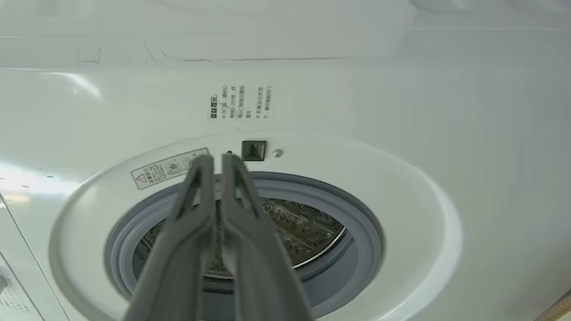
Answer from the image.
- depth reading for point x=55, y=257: 14.5 inches
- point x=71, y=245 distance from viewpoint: 14.6 inches
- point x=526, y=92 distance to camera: 12.9 inches
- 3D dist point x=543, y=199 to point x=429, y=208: 4.9 inches
